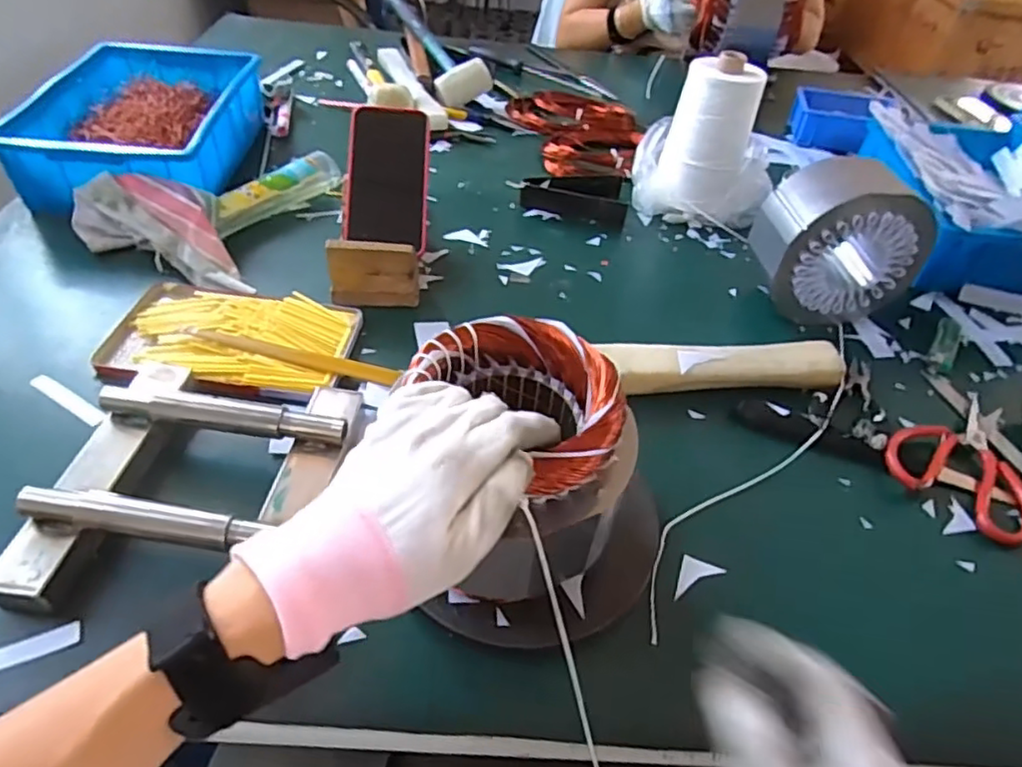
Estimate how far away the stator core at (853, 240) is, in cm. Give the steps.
Edges: (747, 240), (936, 240)
Real size ≈ 18.7 cm
Size in pixels = 936 − 747 = 189 px
Focal length ≈ 640 px
Depth = focal length × real size / size in pixels = 640 × 18.7 / 189 = 63.3 cm
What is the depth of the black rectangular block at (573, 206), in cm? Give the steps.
Edges: (522, 181), (627, 206)
Real size ≈ 13.3 cm
Size in pixels = √((627 − 522)² + (206 − 181)²) = 108 px
Depth = focal length × real size / size in pixels = 640 × 13.3 / 108 = 78.8 cm
